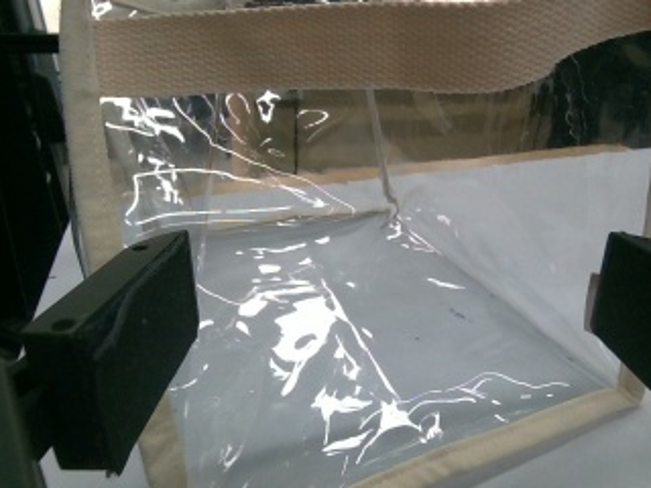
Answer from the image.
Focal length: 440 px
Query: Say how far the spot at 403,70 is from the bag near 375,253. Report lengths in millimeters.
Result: 218
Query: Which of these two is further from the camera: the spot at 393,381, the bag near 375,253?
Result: bag near 375,253
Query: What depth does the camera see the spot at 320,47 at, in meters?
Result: 0.132
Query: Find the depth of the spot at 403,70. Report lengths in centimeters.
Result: 13.1
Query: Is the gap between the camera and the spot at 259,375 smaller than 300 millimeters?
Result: yep
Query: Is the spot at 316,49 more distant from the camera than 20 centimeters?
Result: nope
